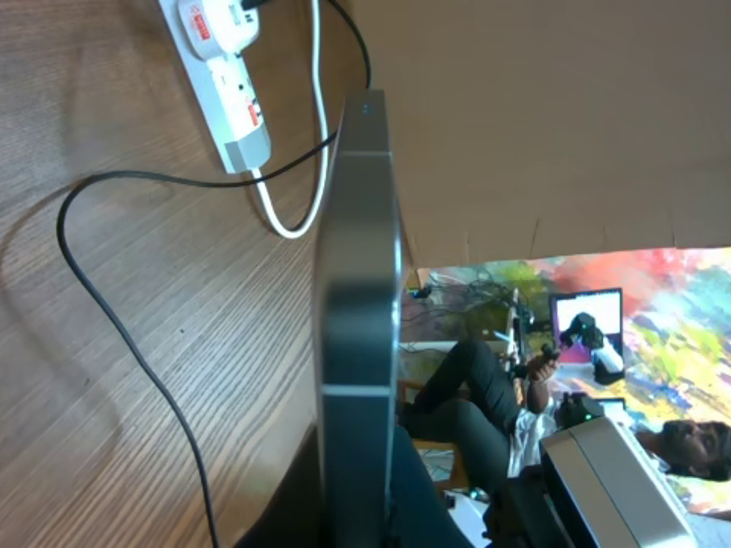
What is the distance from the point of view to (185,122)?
41.0 centimetres

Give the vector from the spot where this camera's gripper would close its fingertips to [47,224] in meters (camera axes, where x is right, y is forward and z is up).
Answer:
(-0.192, 0.203, 0.064)

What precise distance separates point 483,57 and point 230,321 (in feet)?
1.78

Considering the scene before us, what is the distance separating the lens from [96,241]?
32.9cm

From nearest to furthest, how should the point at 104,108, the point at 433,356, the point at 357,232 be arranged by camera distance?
the point at 357,232
the point at 104,108
the point at 433,356

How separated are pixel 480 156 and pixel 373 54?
0.23m

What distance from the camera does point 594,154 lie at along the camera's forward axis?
76.0 cm

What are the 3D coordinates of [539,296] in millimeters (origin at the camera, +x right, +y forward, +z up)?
(850, 2410, -108)

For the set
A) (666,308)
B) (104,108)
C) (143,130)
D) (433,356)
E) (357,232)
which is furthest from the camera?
(666,308)

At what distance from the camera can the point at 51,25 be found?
0.31 meters

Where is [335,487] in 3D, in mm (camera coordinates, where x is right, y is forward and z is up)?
(-4, 63, -27)

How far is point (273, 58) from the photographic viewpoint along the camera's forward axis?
54.1cm

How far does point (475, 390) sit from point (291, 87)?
145.2cm

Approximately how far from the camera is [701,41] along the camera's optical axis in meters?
0.65

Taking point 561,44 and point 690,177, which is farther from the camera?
point 690,177

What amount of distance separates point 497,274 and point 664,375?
97.5 cm

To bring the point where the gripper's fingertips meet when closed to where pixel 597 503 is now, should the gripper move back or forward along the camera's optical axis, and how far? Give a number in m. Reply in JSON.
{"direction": "forward", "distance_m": 0.044}

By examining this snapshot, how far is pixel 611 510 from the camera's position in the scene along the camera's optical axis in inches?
5.35

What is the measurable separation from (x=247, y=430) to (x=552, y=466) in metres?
0.37

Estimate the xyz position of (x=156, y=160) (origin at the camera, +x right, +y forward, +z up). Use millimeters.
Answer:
(-163, 380, 88)

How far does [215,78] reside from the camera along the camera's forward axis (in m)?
0.41

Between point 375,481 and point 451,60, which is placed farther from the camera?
point 451,60

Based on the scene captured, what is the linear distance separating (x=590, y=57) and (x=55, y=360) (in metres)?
0.73

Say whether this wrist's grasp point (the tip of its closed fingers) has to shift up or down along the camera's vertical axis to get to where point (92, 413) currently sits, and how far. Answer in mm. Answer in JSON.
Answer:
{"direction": "down", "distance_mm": 58}

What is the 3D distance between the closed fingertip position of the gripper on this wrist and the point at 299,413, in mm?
483

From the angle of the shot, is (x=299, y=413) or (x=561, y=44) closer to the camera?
(x=299, y=413)

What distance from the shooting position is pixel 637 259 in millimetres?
2298
